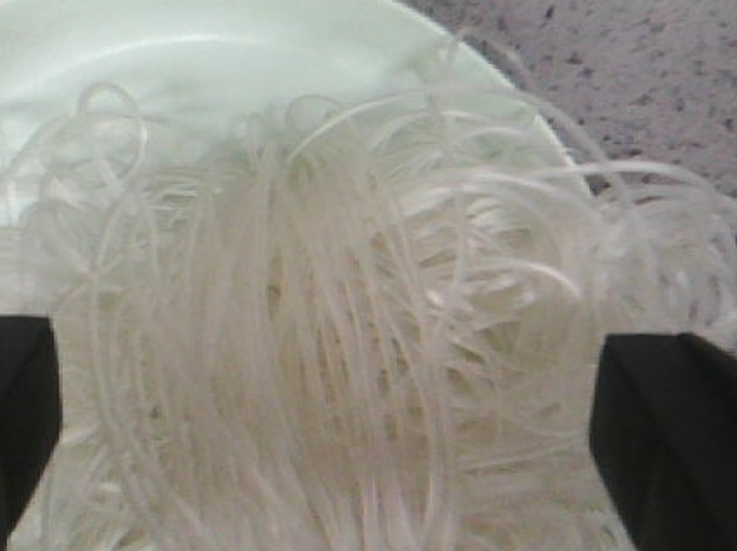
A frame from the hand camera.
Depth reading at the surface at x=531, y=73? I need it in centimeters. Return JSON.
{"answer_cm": 20.8}

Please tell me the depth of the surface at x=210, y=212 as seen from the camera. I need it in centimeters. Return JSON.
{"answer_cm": 15.9}

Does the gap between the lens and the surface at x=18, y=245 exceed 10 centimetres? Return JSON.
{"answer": true}

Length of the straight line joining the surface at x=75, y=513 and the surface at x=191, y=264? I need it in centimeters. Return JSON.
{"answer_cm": 4.4}

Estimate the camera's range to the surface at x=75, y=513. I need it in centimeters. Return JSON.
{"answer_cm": 14.1}

